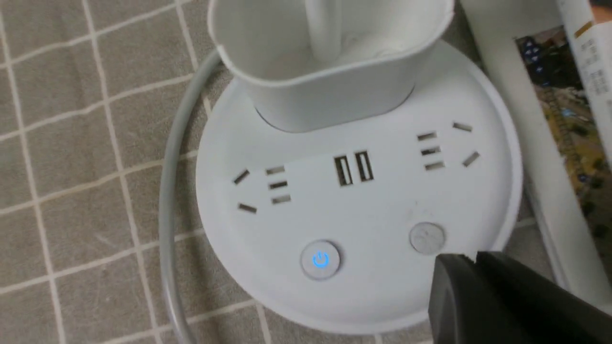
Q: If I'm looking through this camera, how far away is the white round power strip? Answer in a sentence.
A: In camera coordinates, the white round power strip has a depth of 170 millimeters.
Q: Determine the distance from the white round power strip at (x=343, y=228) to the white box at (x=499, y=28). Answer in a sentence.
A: Measured in 3D, the distance from the white round power strip at (x=343, y=228) to the white box at (x=499, y=28) is 117 millimeters.
